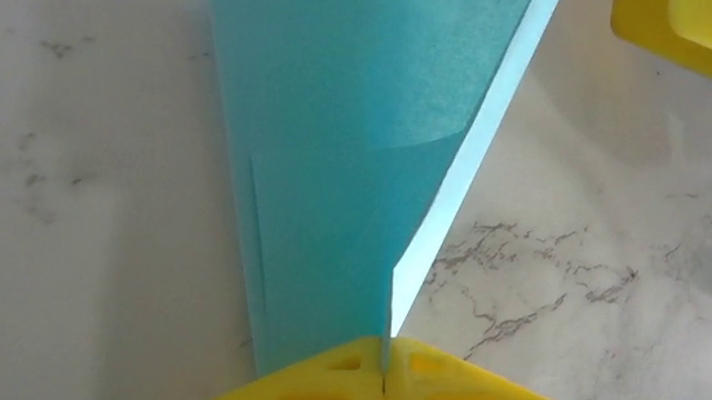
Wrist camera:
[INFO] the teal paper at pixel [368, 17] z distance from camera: 10.6 cm
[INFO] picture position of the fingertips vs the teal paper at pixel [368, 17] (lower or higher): lower
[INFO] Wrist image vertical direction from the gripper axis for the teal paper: up
